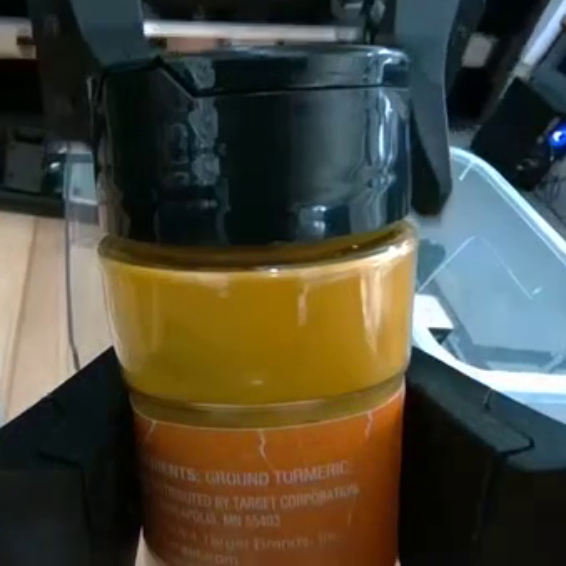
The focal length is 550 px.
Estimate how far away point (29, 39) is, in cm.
16.1
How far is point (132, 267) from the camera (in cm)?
6.7
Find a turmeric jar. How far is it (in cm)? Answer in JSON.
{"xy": [259, 246], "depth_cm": 6.2}
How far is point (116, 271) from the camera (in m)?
0.069
